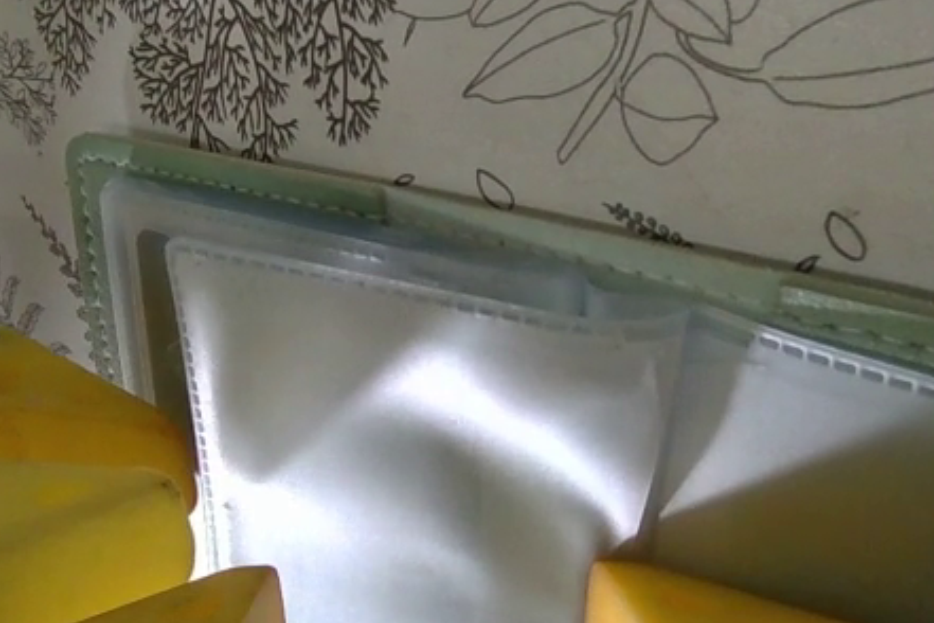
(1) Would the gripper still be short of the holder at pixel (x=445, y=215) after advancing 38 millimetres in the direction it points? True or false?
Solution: False.
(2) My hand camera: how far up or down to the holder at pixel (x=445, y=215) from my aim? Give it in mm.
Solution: Up: 39 millimetres.
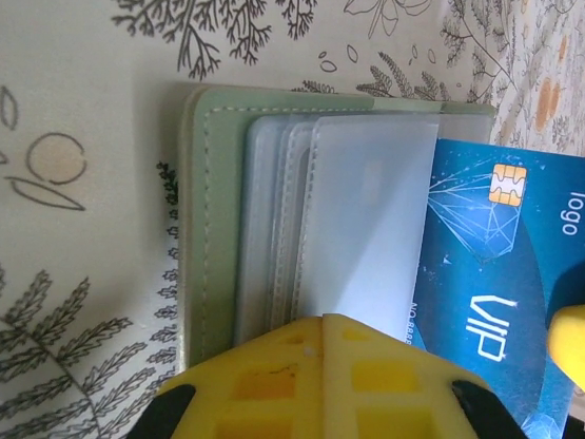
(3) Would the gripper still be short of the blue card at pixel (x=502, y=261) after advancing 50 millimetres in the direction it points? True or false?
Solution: False.
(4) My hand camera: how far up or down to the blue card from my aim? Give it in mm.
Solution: Up: 1 millimetre.
